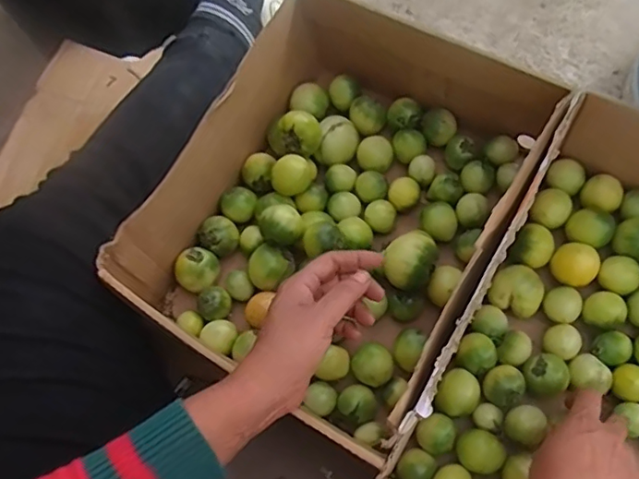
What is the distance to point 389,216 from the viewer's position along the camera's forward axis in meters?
0.53

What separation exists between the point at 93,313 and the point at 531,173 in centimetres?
34.9

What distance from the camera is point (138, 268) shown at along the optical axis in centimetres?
49.0

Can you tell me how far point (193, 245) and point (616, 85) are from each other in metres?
0.55

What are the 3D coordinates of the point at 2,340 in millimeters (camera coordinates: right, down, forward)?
(-228, 75, 425)

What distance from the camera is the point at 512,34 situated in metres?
0.73

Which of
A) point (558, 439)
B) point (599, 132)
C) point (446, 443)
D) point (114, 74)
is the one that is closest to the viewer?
point (558, 439)

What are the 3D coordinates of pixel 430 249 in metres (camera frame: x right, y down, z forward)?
(0.096, 0.010, 0.473)

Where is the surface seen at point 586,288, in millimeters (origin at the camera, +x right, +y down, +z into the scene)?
(240, 44, 481)

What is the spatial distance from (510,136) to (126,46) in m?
0.45

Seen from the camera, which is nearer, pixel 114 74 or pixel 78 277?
pixel 78 277

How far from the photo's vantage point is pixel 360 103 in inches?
22.49

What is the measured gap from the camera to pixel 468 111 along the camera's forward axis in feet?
1.81

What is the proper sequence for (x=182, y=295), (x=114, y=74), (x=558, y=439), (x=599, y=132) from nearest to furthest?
1. (x=558, y=439)
2. (x=599, y=132)
3. (x=182, y=295)
4. (x=114, y=74)

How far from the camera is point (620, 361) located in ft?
1.46

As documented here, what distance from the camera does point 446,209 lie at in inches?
20.52

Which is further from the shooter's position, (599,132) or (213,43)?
(213,43)

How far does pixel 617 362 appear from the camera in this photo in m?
0.45

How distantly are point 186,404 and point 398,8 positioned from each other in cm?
60.4

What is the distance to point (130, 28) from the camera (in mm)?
685

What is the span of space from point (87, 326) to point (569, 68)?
0.63m

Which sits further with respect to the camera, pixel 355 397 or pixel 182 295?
pixel 182 295

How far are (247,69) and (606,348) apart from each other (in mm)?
391
